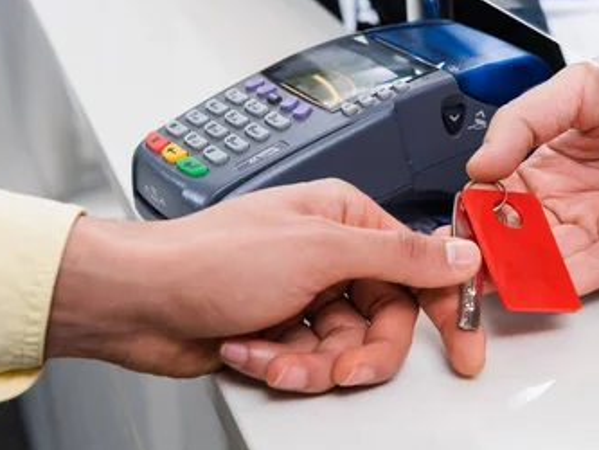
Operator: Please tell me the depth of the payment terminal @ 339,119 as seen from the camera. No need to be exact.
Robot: 0.87 m
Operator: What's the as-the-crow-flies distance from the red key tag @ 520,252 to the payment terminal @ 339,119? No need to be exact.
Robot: 0.11 m
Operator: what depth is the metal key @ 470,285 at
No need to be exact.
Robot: 0.79 m
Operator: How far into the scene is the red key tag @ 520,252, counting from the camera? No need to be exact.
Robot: 0.82 m
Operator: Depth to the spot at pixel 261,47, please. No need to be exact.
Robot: 1.11 m
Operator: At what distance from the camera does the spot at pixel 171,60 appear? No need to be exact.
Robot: 1.10 m
